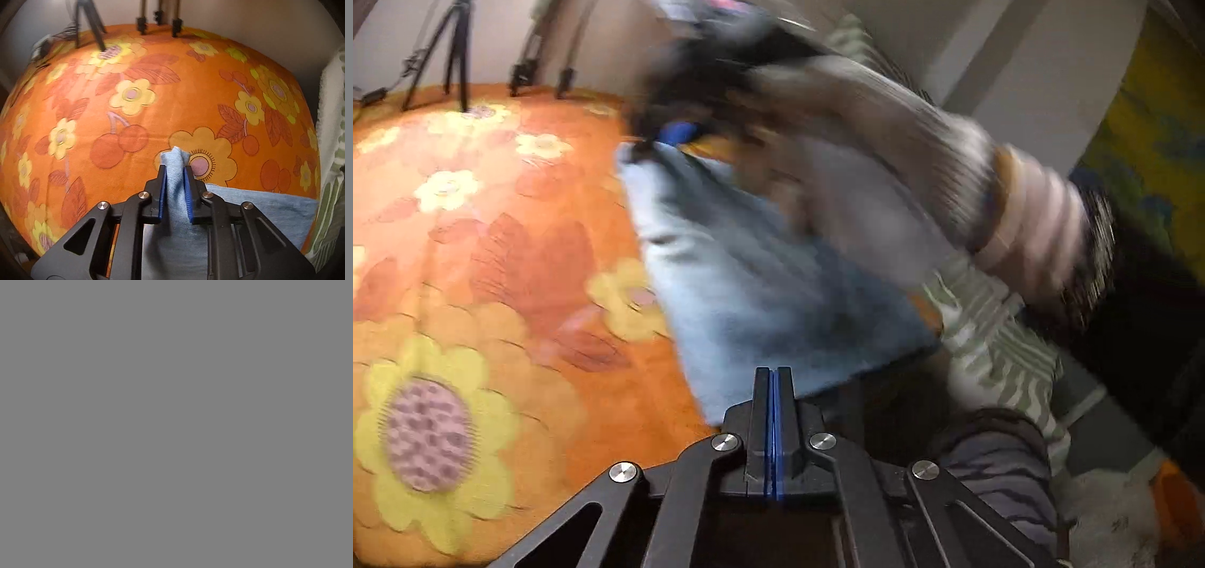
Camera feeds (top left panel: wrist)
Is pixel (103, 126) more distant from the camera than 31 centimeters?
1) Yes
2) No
2
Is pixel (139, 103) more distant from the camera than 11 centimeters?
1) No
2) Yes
2
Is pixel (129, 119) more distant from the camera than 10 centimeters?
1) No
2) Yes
2
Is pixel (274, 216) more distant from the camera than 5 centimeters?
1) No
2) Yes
2
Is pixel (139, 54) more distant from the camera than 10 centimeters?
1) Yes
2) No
1
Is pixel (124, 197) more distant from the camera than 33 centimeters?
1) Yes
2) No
2
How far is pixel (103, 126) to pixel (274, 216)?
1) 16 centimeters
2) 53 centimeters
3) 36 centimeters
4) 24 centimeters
4
